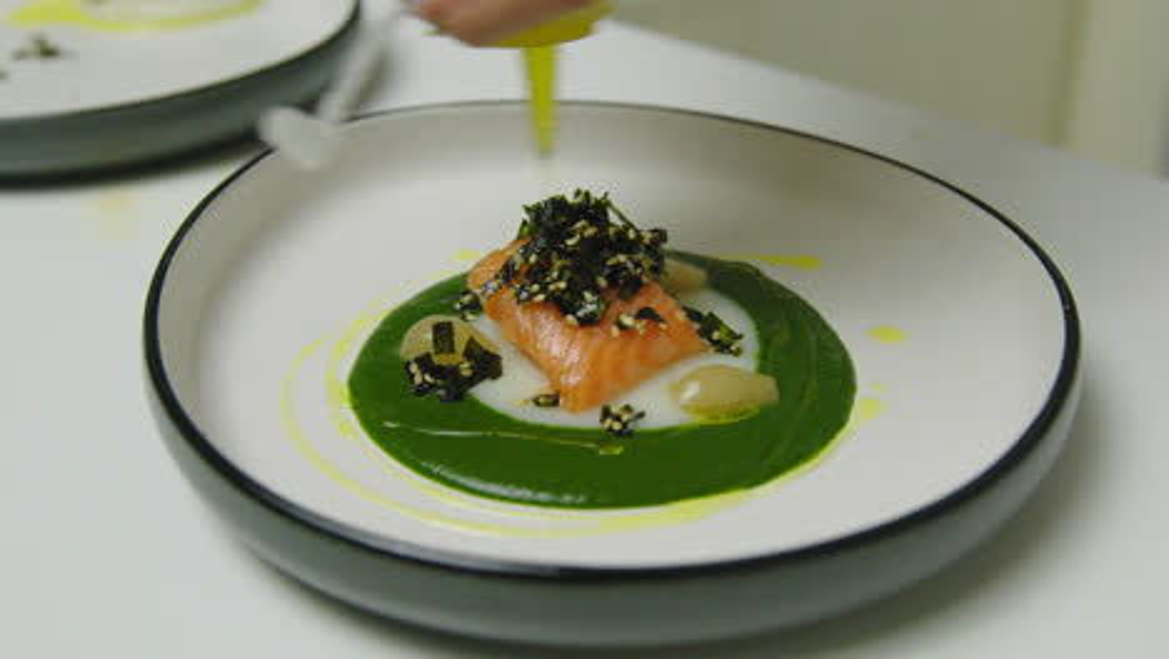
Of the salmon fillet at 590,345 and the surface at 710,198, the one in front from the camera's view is the salmon fillet at 590,345.
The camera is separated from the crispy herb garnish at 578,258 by 515 millimeters.
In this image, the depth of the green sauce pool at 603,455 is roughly 469 millimeters.
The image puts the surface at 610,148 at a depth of 605 millimeters.
